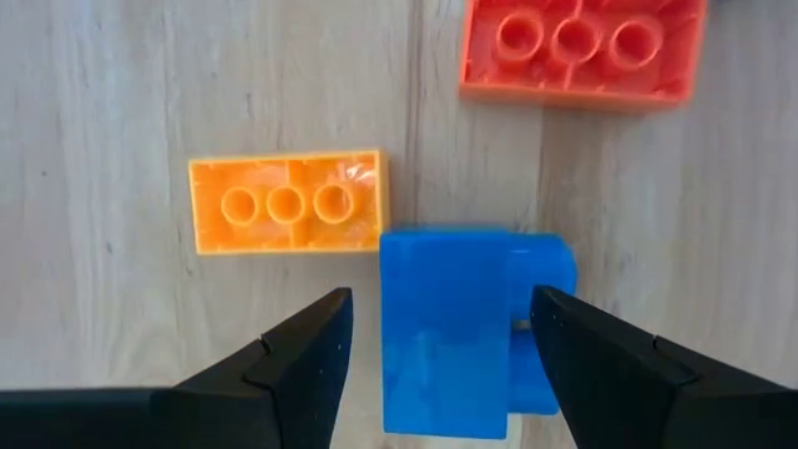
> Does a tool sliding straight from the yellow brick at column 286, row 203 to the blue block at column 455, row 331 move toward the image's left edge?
No.
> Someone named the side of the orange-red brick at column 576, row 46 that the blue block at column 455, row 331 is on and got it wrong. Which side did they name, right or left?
Right.
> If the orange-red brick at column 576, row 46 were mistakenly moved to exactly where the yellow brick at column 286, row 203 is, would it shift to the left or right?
Left.
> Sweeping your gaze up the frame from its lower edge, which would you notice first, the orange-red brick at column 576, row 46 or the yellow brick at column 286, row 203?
The yellow brick.
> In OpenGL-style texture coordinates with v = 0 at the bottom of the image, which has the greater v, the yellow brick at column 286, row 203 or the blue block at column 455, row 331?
The yellow brick.
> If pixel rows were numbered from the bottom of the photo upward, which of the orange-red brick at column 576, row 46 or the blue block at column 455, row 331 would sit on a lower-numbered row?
The blue block.
